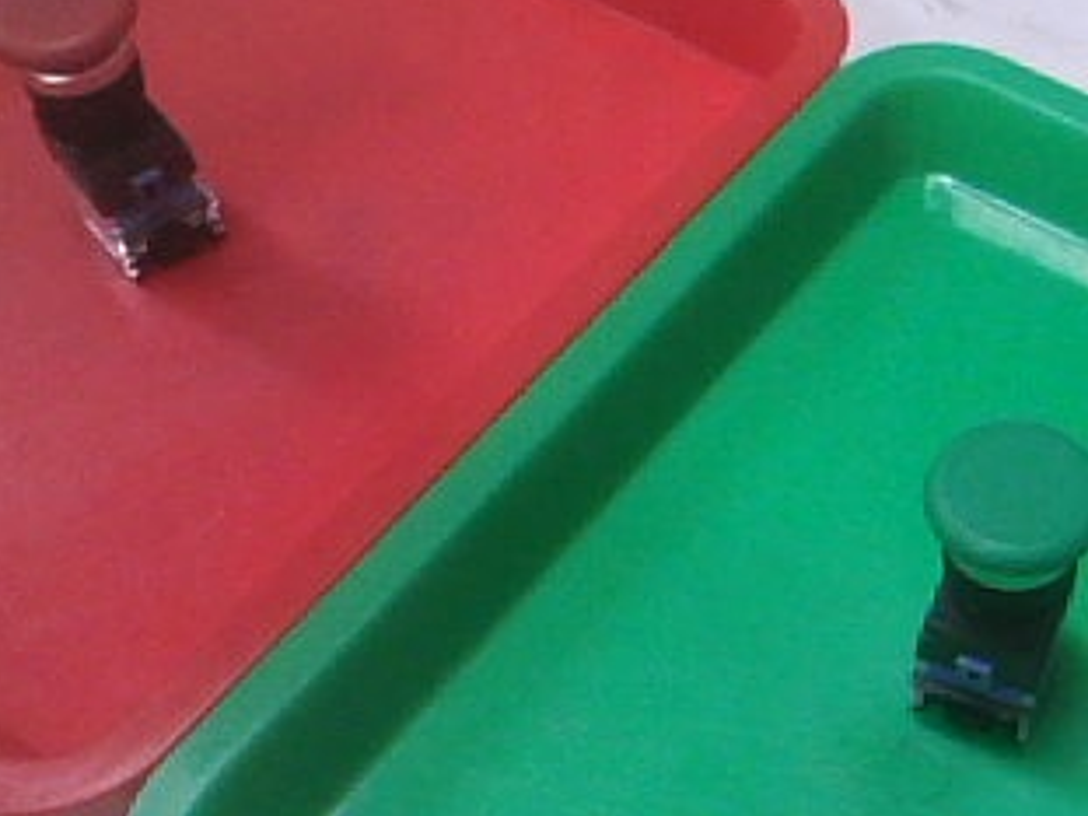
Prompt: which way does the red tray @ x=22, y=492 need to move to get to the green cap @ x=1016, y=495? left or right?
Response: Right.

Prompt: Is the 70 mm finger gap too small to fit the green cap @ x=1016, y=495?
Response: No.

